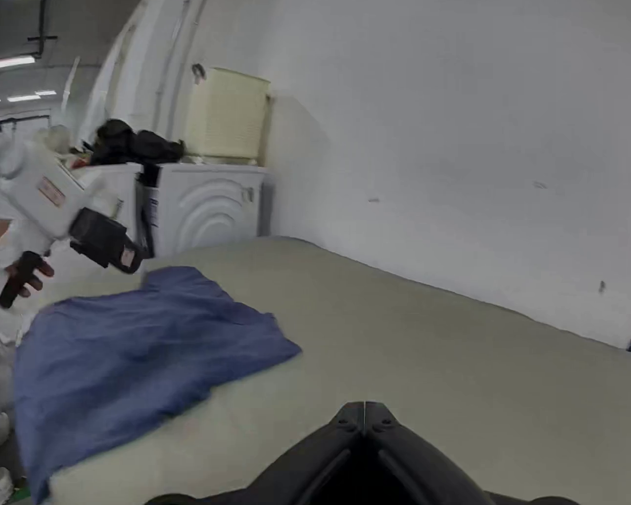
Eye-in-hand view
The point at [380, 139] is at a depth of 43.5 inches.
Measured from the camera, the point at [242, 256] is 40.1 inches away.
The point at [366, 132] is at a depth of 44.8 inches.
The scene depth at the point at [316, 389] is 15.8 inches.
